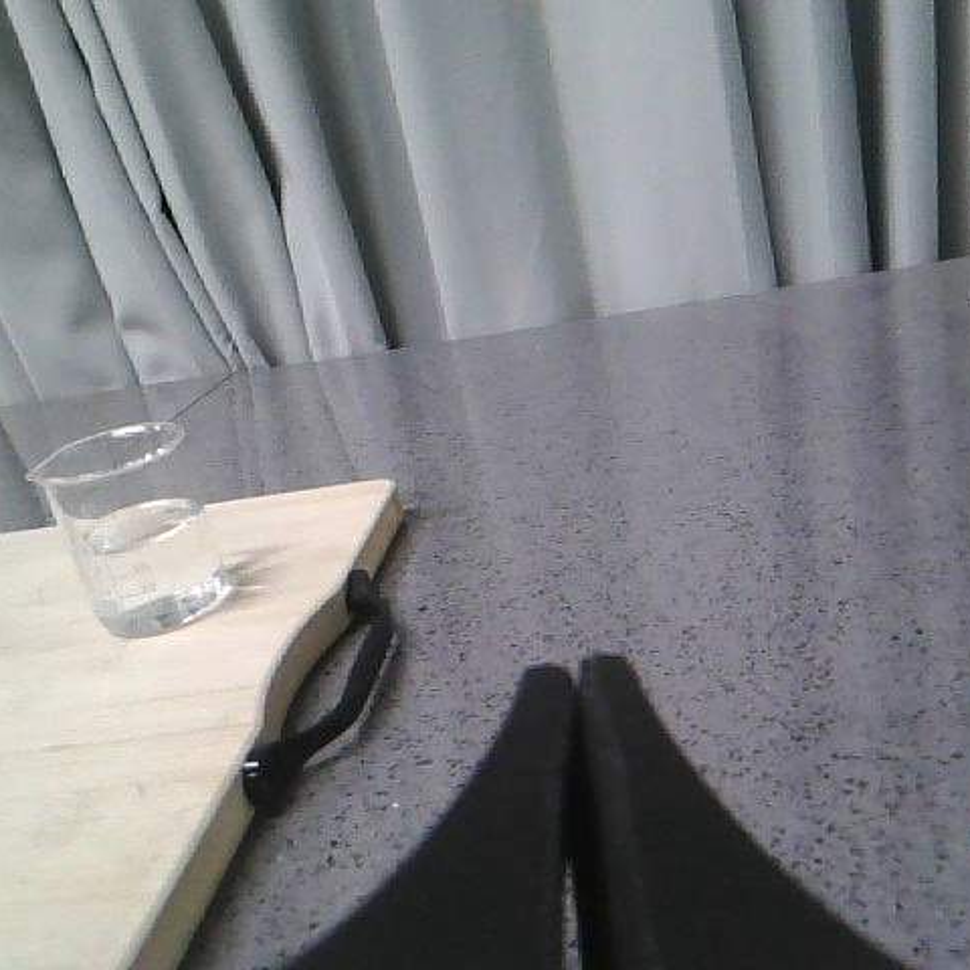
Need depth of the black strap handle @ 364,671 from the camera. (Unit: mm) 296mm
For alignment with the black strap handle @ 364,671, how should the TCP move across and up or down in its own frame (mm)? 64mm left, then 91mm down
